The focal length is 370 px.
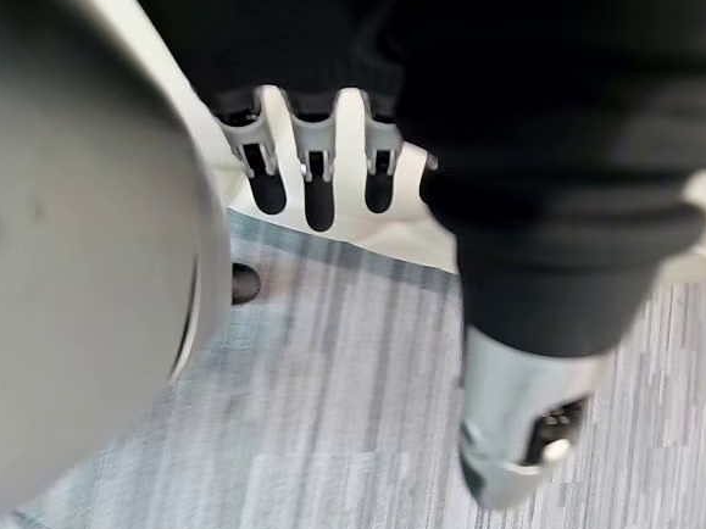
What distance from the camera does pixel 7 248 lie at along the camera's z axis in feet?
0.263

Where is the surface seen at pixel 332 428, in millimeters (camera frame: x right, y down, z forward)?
(-36, 295, 650)

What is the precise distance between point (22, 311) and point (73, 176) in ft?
0.112

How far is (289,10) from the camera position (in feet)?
0.207

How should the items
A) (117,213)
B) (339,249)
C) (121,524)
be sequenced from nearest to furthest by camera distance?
(117,213)
(121,524)
(339,249)

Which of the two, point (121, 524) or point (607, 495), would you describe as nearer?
point (121, 524)

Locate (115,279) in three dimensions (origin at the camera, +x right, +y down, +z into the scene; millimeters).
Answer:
(-69, 5, 108)

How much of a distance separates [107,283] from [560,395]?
117 mm

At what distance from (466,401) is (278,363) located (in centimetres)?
56.9

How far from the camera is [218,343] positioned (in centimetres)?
56.9

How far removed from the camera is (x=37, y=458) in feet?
0.340

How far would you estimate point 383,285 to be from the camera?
28.95 inches

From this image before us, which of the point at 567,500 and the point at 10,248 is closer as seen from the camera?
the point at 10,248

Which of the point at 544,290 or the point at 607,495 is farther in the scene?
the point at 607,495

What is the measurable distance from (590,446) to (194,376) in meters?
1.126

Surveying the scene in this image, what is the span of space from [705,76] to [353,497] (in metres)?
0.763

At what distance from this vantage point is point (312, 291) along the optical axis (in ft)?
2.156

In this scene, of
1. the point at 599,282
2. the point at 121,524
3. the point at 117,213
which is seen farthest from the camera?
the point at 121,524

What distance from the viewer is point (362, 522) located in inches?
26.11

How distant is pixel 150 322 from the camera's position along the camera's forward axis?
0.423 feet

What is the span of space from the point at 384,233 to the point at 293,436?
0.379m

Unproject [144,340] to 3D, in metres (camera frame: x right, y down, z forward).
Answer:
(-0.072, 0.026, 0.128)

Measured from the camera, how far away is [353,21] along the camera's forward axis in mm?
60
